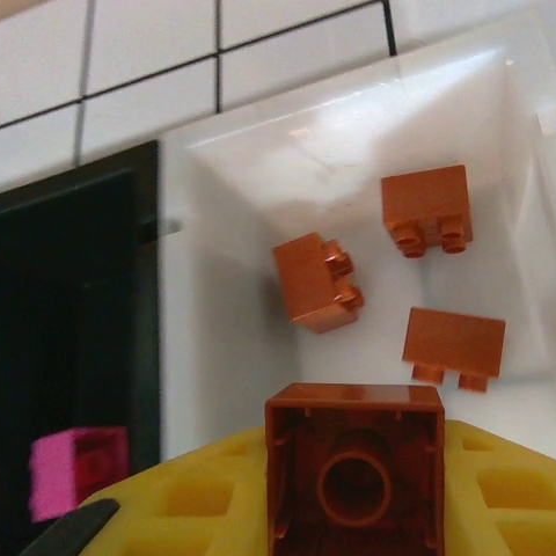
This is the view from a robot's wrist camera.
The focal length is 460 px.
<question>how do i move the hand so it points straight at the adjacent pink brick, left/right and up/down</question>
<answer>Approximately 11.3 centimetres left and 7.6 centimetres down.</answer>
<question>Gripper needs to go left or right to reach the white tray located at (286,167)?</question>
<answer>The white tray? left.</answer>
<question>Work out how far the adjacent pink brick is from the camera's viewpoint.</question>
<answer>Maybe 18.6 centimetres.</answer>
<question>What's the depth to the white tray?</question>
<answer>Somewhere near 16.3 centimetres.</answer>
